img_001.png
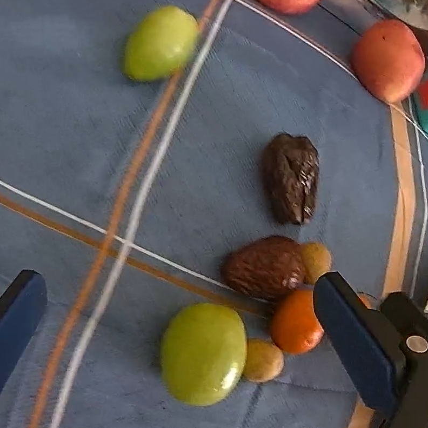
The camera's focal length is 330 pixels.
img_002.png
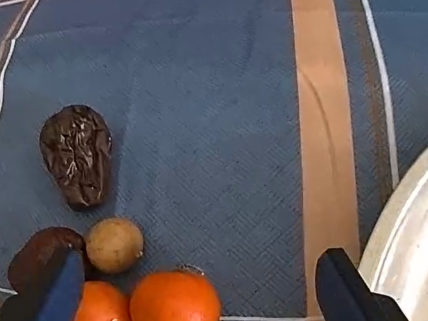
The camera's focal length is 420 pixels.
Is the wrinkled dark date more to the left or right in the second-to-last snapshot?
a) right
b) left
a) right
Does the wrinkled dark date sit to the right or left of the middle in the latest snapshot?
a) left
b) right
a) left
